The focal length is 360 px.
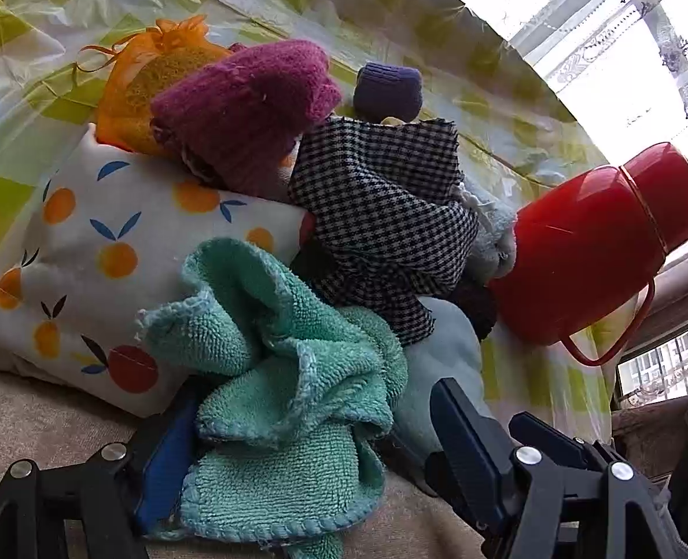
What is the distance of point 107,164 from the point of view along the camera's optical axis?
11.1 cm

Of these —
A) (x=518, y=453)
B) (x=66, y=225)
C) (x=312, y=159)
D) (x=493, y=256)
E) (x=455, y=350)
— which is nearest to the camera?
(x=518, y=453)

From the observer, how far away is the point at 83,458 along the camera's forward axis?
0.271ft

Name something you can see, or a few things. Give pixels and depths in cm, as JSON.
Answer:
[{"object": "checked cloth", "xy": [385, 212], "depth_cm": 14.5}, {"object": "magenta knit hat", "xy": [246, 119], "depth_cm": 11.3}, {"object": "orange-print cushion", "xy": [96, 258], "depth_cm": 9.7}, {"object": "crumpled green towel", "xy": [281, 368], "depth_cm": 10.1}]

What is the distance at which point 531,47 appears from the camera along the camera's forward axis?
0.58 meters

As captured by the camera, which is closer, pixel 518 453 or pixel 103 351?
pixel 518 453

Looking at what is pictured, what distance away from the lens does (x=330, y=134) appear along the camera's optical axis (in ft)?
0.47

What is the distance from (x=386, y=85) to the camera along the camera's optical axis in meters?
0.31

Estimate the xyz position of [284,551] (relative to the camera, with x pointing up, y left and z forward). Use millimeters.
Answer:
(-83, 17, 84)

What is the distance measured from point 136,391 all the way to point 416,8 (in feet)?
2.00

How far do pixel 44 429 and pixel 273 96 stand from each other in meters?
0.14

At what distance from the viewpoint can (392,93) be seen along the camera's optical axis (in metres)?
0.31

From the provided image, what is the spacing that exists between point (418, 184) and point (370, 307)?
63 mm

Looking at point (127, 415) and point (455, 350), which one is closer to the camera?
point (127, 415)

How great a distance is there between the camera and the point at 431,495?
0.14 m

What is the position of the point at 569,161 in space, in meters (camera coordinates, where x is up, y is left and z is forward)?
(0.215, -0.414, 0.531)

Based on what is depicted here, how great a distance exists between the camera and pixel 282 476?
0.289 ft

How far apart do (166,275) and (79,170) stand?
6.0 cm
